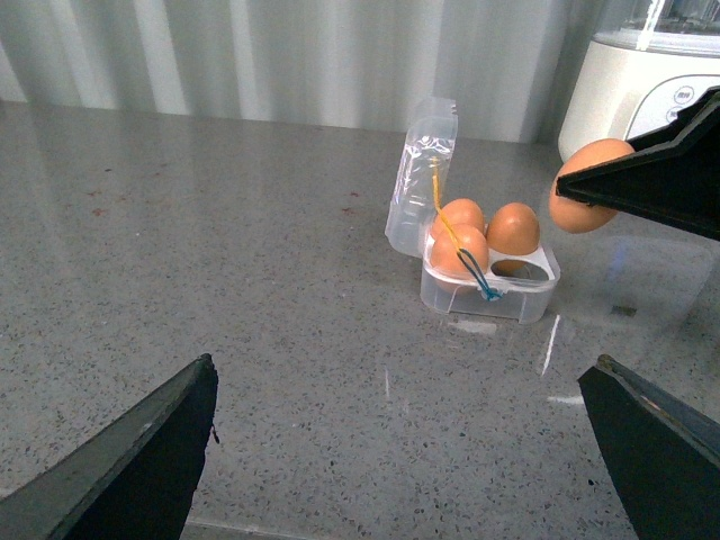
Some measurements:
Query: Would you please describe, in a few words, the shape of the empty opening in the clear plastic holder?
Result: Round
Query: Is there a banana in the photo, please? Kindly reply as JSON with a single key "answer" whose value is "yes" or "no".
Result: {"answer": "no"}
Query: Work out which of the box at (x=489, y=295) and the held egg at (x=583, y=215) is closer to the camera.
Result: Going with the held egg.
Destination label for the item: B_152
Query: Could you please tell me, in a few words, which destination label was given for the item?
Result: B_152
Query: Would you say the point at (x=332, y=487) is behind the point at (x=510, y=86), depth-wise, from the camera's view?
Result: Nope.
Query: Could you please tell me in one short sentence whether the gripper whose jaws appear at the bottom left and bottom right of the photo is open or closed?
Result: The gripper is open.
